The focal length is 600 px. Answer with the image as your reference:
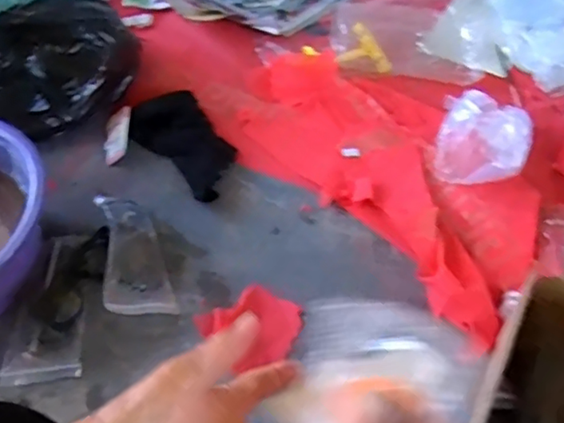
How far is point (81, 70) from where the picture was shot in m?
0.86

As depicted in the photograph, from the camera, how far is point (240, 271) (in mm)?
719

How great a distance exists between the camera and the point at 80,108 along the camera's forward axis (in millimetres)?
844

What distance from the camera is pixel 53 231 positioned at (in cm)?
74.8

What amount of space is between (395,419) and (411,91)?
67.4 cm

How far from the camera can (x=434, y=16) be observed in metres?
0.97

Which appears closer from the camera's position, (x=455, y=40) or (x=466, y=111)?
(x=466, y=111)

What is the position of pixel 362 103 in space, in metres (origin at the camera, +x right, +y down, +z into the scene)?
(0.115, -0.155, 0.862)

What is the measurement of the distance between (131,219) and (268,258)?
0.571 ft

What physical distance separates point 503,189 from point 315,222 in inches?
9.41

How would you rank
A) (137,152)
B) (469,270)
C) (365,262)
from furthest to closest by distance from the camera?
(137,152) → (365,262) → (469,270)

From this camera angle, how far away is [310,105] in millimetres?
864

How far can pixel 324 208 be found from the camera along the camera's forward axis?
30.33 inches

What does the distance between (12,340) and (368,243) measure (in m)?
0.42

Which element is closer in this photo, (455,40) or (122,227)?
(122,227)

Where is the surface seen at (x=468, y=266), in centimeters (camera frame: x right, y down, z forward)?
(20.0, 5.9, 64.5)

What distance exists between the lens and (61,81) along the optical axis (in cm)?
85.1

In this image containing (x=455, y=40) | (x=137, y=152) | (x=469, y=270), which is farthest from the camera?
(x=455, y=40)

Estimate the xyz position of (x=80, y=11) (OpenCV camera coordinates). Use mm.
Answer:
(-288, -286, 861)

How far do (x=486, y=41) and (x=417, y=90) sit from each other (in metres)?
0.15

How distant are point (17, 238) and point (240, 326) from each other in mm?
409

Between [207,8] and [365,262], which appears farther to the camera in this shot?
[207,8]

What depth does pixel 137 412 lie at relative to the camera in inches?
11.21
